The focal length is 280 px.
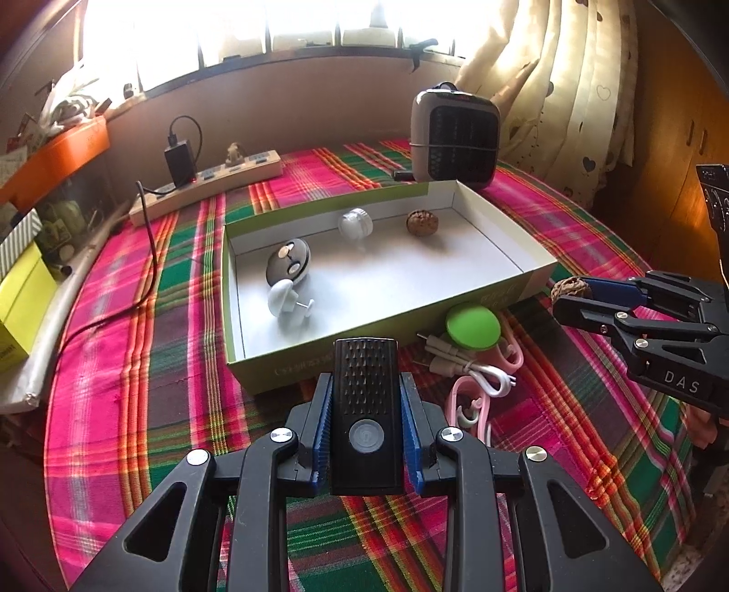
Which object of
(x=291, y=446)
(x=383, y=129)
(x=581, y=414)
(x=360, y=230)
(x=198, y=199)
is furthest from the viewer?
(x=383, y=129)

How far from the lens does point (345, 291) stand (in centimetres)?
20.3

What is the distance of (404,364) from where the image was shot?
164 mm

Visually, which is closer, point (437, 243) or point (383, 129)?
point (437, 243)

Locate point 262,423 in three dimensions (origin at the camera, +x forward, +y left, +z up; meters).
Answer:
(0.139, 0.056, -0.063)

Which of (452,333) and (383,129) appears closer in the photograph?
(452,333)

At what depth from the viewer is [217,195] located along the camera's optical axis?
341 millimetres

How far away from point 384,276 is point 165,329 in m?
0.180

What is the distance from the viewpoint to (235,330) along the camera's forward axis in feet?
0.531

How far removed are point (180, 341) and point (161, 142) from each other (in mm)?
484

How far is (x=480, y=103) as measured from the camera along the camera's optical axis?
0.243 m

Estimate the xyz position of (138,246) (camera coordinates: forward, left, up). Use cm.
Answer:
(26.8, 29.0, 8.1)

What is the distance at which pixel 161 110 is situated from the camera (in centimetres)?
33.0

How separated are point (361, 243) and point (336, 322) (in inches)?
3.52

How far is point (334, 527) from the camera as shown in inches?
4.10

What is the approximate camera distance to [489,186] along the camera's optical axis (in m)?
0.355

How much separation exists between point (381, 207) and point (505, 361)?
183mm

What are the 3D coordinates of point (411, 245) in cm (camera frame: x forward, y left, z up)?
(24.1, -4.2, 5.7)

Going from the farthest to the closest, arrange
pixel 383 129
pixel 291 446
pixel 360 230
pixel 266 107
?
pixel 383 129, pixel 266 107, pixel 360 230, pixel 291 446

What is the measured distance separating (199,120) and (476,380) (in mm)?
605

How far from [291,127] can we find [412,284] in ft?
1.531

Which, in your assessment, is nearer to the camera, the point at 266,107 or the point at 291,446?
the point at 291,446

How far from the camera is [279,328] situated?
180 mm
